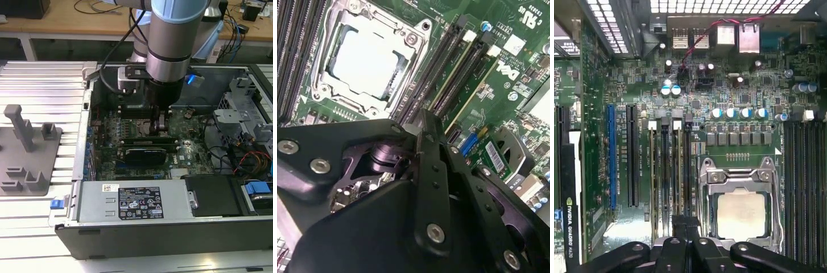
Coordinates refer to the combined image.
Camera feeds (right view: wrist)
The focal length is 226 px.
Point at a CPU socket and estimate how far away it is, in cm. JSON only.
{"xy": [739, 211], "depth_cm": 20.0}
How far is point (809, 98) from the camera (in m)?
0.210
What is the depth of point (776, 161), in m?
0.209
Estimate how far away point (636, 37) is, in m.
0.172
